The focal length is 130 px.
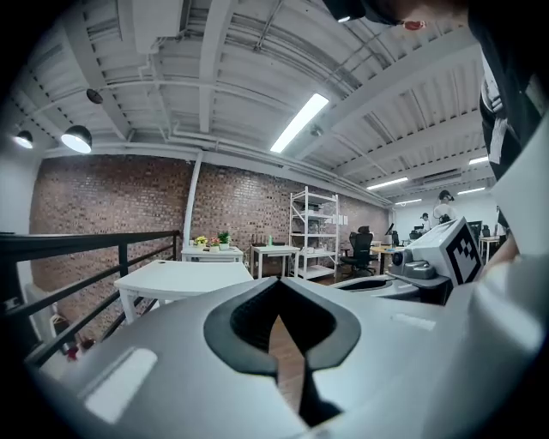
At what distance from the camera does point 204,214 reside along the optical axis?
2.064 meters

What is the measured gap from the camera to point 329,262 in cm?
326.3

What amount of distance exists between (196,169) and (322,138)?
216.3 centimetres

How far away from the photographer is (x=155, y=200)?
1712 millimetres

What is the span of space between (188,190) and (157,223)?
2.504ft

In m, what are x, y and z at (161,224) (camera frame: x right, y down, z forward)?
(-1.882, 0.087, 1.737)

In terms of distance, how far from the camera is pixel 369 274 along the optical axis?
2.563m

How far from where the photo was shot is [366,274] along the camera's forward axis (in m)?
2.581

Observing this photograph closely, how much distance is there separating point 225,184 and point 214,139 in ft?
2.668

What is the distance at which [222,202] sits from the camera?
7.271 feet

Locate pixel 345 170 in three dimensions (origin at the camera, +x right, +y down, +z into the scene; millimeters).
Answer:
(1850, -1301, 3084)

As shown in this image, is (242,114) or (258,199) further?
(258,199)

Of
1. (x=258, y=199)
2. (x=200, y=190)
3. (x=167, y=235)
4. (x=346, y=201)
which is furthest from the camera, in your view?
(x=346, y=201)

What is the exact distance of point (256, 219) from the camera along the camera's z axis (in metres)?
2.475

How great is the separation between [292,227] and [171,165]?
2.708 metres

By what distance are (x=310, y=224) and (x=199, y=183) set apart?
247.2cm

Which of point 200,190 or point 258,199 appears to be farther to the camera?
point 258,199

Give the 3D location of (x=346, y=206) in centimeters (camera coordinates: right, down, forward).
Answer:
(218.7, -39.8, 372.1)

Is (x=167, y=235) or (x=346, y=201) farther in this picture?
(x=346, y=201)

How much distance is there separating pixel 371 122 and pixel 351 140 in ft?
1.827

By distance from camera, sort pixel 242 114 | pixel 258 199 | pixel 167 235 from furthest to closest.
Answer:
pixel 258 199 > pixel 242 114 > pixel 167 235

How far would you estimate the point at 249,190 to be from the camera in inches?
96.55

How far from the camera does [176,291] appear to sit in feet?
1.554
